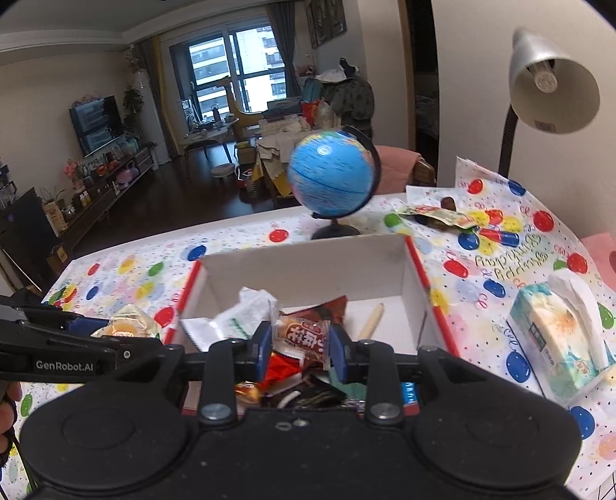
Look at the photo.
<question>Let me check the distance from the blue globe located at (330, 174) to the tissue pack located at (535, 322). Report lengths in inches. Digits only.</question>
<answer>13.2</answer>
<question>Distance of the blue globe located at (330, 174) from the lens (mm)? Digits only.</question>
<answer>390</answer>
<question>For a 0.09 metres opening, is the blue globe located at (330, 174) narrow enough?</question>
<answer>No</answer>
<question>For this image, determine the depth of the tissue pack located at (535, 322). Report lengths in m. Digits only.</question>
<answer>0.251</answer>
